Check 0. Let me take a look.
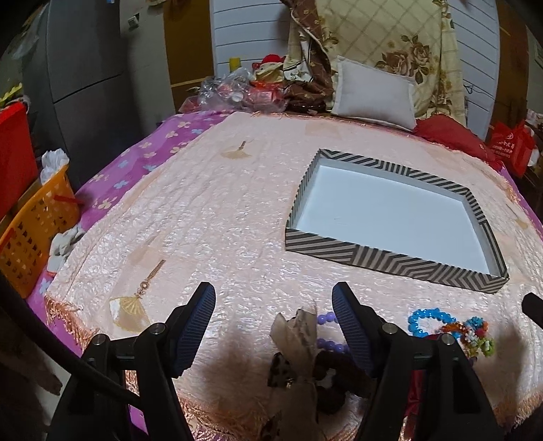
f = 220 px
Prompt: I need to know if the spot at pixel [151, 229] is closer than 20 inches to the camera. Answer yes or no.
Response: Yes

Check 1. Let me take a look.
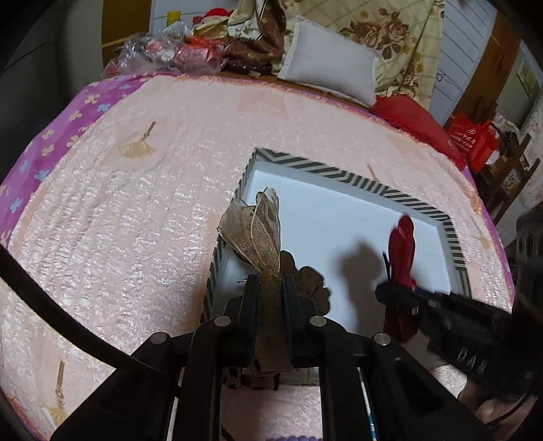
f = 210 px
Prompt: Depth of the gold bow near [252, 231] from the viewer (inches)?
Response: It's about 5.0 inches away.

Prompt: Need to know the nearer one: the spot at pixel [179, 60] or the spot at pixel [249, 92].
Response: I'd say the spot at pixel [249, 92].

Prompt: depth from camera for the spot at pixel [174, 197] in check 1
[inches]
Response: About 8.5 inches from the camera.

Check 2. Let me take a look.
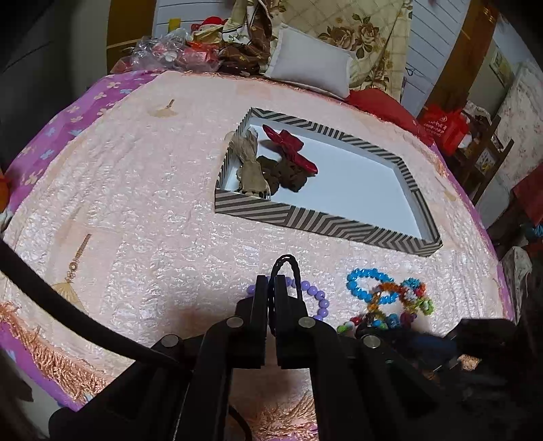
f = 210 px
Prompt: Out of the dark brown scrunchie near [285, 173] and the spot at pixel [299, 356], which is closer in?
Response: The spot at pixel [299, 356].

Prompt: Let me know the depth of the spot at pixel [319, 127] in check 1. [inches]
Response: Depth: 14.6 inches.

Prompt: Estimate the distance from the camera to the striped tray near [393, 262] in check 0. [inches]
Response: The striped tray near [393, 262] in check 0 sits about 8.0 inches away.

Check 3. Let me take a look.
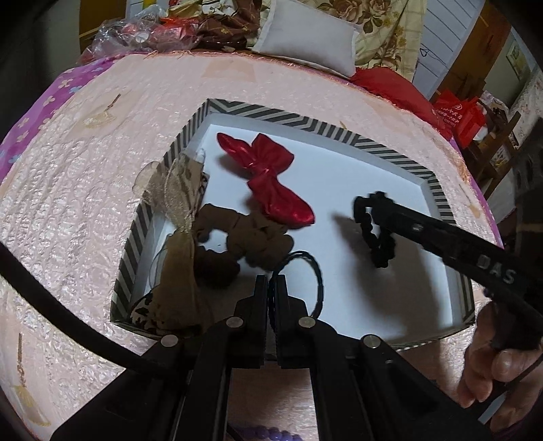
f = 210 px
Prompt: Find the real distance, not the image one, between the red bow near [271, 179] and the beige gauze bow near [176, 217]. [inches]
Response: Looks like 3.0 inches.

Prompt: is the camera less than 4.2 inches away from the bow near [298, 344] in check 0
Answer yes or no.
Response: No

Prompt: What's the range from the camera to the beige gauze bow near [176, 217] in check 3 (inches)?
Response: About 4.8 inches from the camera.

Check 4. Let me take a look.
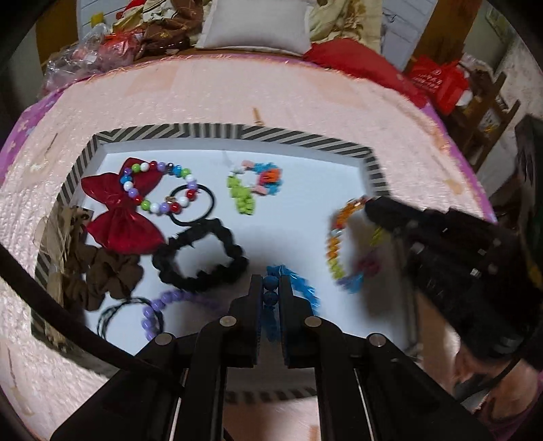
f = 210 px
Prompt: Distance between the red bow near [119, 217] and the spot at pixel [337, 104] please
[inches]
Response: About 14.7 inches.

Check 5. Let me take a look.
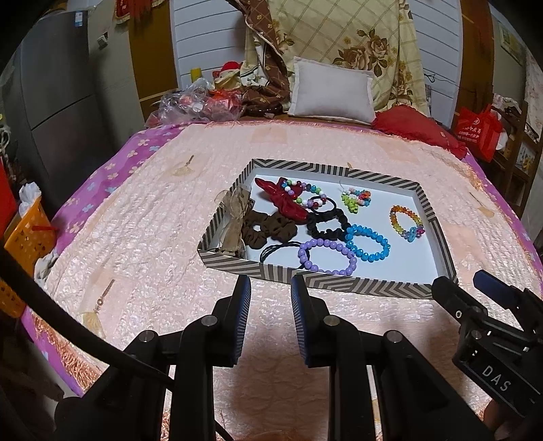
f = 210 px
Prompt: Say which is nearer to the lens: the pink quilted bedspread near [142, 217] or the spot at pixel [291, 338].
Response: the spot at pixel [291, 338]

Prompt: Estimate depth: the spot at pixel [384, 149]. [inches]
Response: That's 19.8 inches.

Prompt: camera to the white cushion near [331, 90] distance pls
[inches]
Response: Close to 30.8 inches.

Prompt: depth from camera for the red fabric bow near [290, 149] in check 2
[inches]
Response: Depth: 10.5 inches.

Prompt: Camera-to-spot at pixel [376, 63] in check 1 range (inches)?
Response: Looks like 25.3 inches.

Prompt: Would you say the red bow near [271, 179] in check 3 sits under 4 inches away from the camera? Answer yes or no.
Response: No

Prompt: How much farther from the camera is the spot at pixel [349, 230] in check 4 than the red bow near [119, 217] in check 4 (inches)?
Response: by 2.3 inches

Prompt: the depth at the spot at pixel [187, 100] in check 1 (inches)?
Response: It's 13.6 inches away.

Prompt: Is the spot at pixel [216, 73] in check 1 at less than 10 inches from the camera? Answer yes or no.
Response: No

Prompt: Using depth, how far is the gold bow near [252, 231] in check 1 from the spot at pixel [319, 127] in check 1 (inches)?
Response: I'd say 13.1 inches.

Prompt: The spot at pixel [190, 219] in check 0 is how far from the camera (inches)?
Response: About 11.9 inches.

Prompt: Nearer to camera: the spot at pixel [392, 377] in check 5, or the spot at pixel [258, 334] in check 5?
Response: The nearer one is the spot at pixel [392, 377] in check 5.

